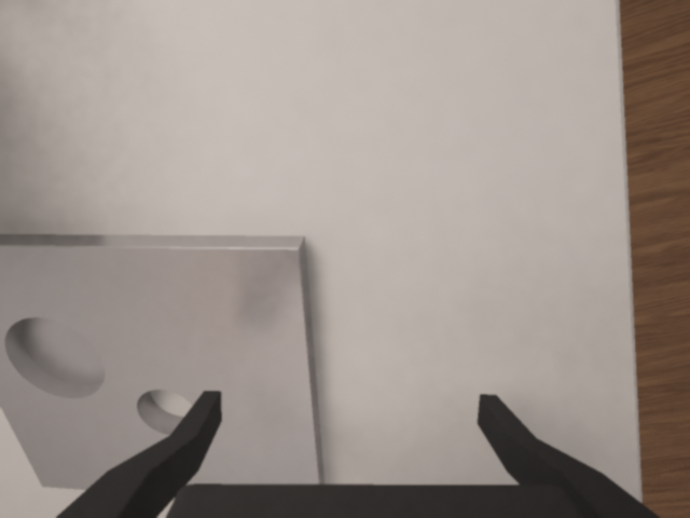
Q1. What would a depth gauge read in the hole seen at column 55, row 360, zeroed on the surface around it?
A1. 9mm

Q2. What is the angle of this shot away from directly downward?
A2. 26 degrees

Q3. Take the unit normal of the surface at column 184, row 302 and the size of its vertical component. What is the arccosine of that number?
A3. 0 degrees

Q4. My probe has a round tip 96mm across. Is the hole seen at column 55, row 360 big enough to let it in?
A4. Nope

